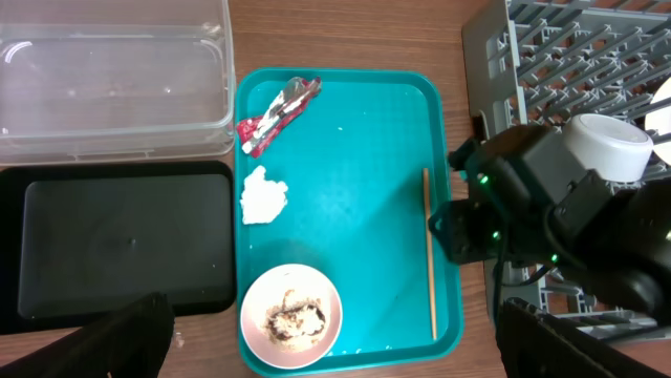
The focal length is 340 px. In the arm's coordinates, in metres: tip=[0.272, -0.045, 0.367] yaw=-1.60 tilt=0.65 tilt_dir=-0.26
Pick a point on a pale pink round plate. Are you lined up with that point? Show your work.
Pale pink round plate: at (291, 276)
Going straight down, the gripper lands at: (287, 264)
Error right in the image ≈ 0.006 m
Error up in the image ≈ -0.016 m
Image right, in the arm's axes = (cos(yaw), sin(yaw)) = (cos(-1.60), sin(-1.60)) = (-0.029, -1.000)
Image up, in the arm's axes = (-sin(yaw), cos(yaw)) = (1.000, -0.029)
Move = error right × image right + error up × image up = 0.006 × (-0.029, -1.000) + (-0.016) × (1.000, -0.029) = (-0.016, -0.006) m
Target = tip + move = (0.272, -0.045) + (-0.016, -0.006) = (0.256, -0.051) m
Length of the move = √((-0.016)² + (-0.006)²) = 0.017 m
Lined up (within 0.02 m)? 0.017 < 0.02, so yes
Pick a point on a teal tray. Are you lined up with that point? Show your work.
Teal tray: at (350, 153)
Going straight down, the gripper lands at: (287, 264)
Error right in the image ≈ 0.086 m
Error up in the image ≈ 0.157 m
Image right, in the arm's axes = (cos(yaw), sin(yaw)) = (cos(-1.60), sin(-1.60)) = (-0.029, -1.000)
Image up, in the arm's axes = (-sin(yaw), cos(yaw)) = (1.000, -0.029)
Move = error right × image right + error up × image up = 0.086 × (-0.029, -1.000) + 0.157 × (1.000, -0.029) = (0.155, -0.091) m
Target = tip + move = (0.272, -0.045) + (0.155, -0.091) = (0.427, -0.136) m
Length of the move = √(0.155² + (-0.091)²) = 0.180 m
Lined up (within 0.02 m)? 0.180 ≥ 0.02, so no
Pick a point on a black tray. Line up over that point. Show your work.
Black tray: at (117, 230)
Going straight down, the gripper lands at: (287, 264)
Error right in the image ≈ -0.215 m
Error up in the image ≈ 0.039 m
Image right, in the arm's axes = (cos(yaw), sin(yaw)) = (cos(-1.60), sin(-1.60)) = (-0.029, -1.000)
Image up, in the arm's axes = (-sin(yaw), cos(yaw)) = (1.000, -0.029)
Move = error right × image right + error up × image up = -0.215 × (-0.029, -1.000) + 0.039 × (1.000, -0.029) = (0.045, 0.214) m
Target = tip + move = (0.272, -0.045) + (0.045, 0.214) = (0.317, 0.169) m
Length of the move = √(0.045² + 0.214²) = 0.219 m
Lined up before moving (within 0.02 m)? 0.219 ≥ 0.02, so no
